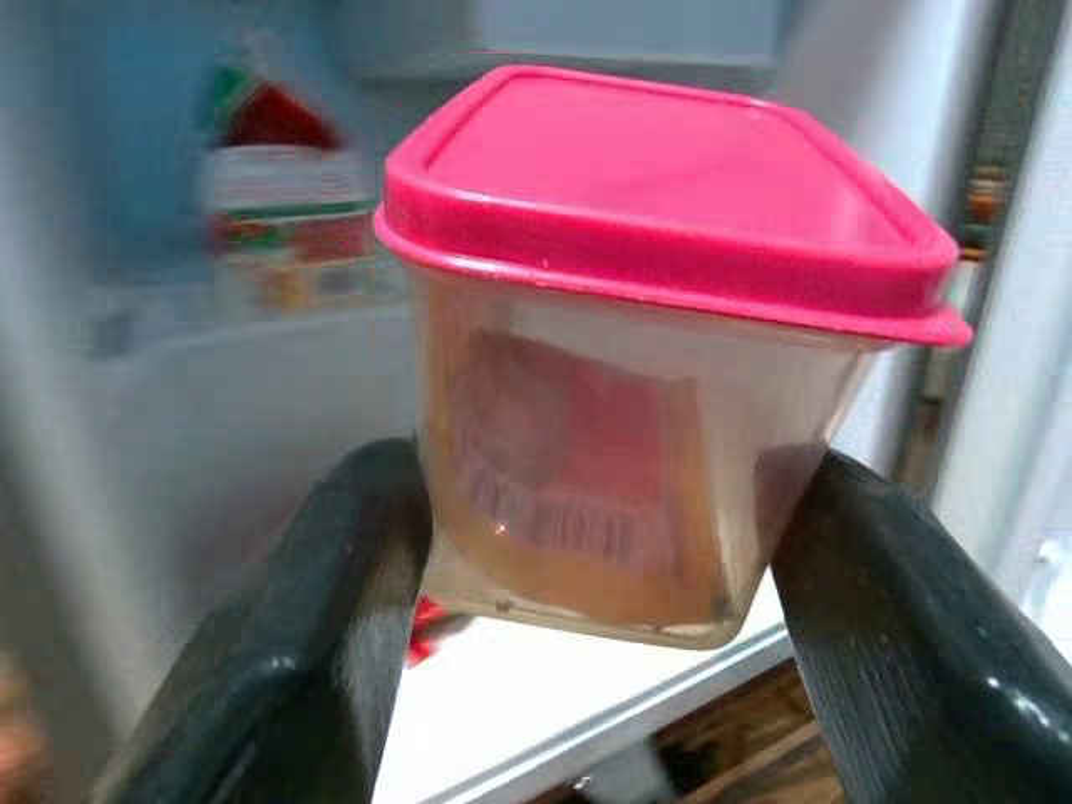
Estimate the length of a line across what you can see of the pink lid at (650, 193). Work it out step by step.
Real size: about 5.8 cm
Endpoints: (391, 155), (949, 237)
Size in the image = sqrt((949 - 391)^2 + (237 - 155)^2) = 564 px
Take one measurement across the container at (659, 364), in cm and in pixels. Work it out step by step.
Real size: about 9.4 cm
Endpoints: (619, 637), (700, 90)
Size in the image = sqrt((700 - 619)^2 + (637 - 90)^2) = 553 px
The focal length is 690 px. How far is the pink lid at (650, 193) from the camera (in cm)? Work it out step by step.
Depth = focal length * real size / size in the image = 690 * 5.8 / 564 = 7.1 cm
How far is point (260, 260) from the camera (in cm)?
29.1
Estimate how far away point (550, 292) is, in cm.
6.7
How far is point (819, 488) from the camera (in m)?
0.085
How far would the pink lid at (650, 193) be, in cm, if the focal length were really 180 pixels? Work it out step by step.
Depth = focal length * real size / size in the image = 180 * 5.8 / 564 = 1.9 cm
